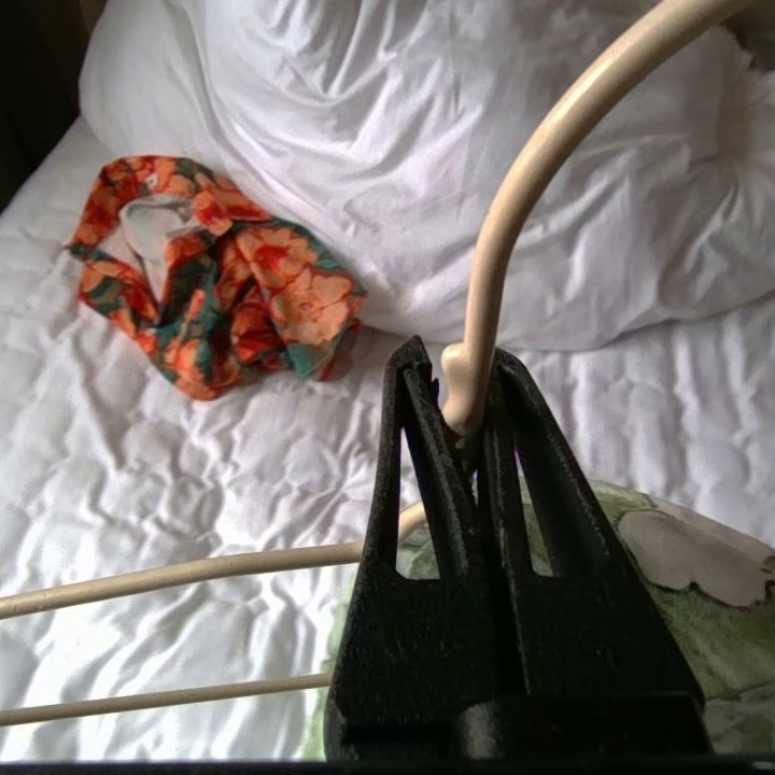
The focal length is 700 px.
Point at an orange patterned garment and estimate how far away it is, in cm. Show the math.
Location: (215, 281)
Endpoints: (155, 365), (255, 205)
Apparent span = sqrt((255 - 155)^2 + (365 - 205)^2) = 189 px
Actual span ≈ 22.7 cm
Distance from the camera = focal length * actual span / apparent span = 700 * 22.7 / 189 = 84.1 cm
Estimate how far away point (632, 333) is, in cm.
85.0
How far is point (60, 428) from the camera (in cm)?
77.0
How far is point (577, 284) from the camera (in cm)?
77.1
